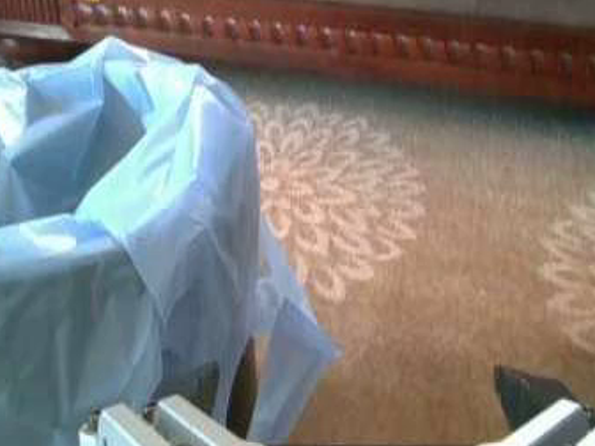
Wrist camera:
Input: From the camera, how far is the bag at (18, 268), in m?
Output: Close to 0.275 m.
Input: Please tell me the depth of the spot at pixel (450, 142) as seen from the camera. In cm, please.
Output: The spot at pixel (450, 142) sits about 91.2 cm away.
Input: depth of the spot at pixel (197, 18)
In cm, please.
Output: I'd say 94.0 cm.
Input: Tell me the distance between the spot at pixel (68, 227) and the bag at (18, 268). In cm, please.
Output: They're about 2.6 cm apart.
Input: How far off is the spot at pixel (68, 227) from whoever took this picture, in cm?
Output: Close to 28.5 cm.
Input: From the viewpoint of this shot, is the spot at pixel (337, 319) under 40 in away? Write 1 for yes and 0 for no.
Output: 1
